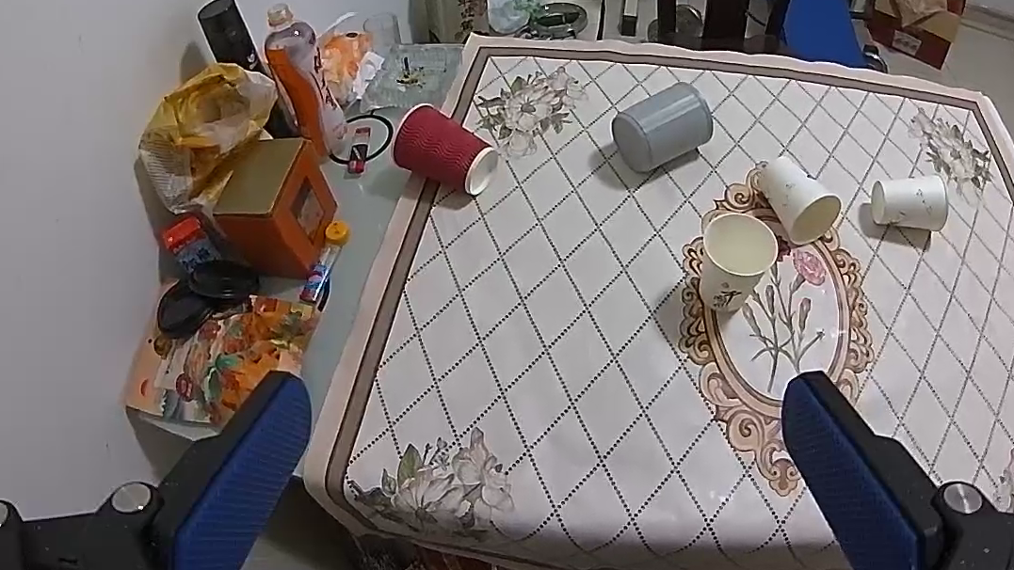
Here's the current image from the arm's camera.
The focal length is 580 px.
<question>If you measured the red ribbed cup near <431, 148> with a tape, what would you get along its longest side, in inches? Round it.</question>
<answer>5 in</answer>
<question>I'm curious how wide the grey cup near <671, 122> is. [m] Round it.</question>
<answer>0.08 m</answer>
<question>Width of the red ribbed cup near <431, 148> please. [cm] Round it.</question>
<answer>7 cm</answer>
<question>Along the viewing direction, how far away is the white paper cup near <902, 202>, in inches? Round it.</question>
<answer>23 in</answer>
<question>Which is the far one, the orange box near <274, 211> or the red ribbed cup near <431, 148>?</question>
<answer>the red ribbed cup</answer>
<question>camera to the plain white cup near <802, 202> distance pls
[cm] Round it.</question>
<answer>57 cm</answer>
